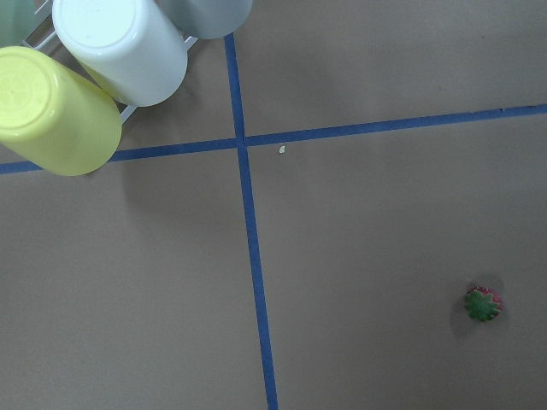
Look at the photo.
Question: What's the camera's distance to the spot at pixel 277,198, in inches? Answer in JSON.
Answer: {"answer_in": 15.3}

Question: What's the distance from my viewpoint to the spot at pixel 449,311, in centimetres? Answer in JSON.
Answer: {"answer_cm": 38.8}

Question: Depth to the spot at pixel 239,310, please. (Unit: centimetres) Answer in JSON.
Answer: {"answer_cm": 38.0}

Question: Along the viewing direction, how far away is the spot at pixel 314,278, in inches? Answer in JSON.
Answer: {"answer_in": 15.1}

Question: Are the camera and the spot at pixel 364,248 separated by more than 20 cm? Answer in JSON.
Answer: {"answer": true}

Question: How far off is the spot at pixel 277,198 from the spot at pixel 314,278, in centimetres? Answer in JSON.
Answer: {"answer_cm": 8.6}

